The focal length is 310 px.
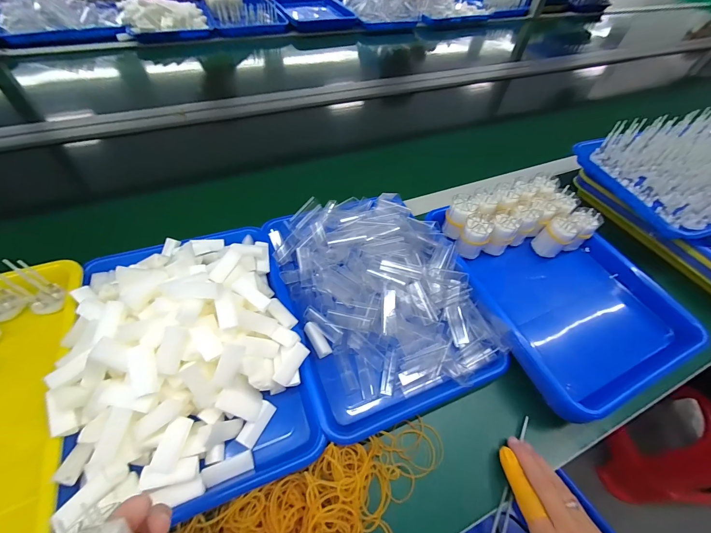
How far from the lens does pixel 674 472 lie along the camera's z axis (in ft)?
2.76

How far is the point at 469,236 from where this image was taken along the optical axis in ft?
1.42

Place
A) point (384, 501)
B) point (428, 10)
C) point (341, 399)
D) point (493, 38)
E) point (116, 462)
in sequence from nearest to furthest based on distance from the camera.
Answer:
point (116, 462), point (384, 501), point (341, 399), point (428, 10), point (493, 38)

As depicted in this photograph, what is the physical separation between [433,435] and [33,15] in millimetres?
1442

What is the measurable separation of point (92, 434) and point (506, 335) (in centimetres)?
44.5

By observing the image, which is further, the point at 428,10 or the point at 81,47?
the point at 428,10

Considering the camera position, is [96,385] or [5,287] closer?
[96,385]

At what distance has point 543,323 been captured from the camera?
20.67 inches

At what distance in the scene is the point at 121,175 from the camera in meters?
1.20

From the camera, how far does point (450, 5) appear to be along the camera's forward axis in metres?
1.30

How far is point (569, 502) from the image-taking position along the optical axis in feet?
0.96

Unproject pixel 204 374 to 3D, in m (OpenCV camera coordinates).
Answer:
(-0.150, 0.108, 0.306)

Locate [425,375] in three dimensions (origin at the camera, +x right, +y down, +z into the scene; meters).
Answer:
(0.084, 0.131, 0.368)

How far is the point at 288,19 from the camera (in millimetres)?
1099

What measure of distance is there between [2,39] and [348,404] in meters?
1.33

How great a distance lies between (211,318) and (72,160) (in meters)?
1.17

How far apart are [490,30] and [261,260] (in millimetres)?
1880

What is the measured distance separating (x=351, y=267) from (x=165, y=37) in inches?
42.93

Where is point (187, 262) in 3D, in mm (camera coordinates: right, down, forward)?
(-197, -5, 361)

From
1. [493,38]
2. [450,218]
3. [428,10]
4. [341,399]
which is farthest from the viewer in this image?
[493,38]

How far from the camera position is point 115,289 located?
332 mm

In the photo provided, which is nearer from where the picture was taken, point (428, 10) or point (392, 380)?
point (392, 380)

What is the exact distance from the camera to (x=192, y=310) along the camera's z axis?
12.12 inches
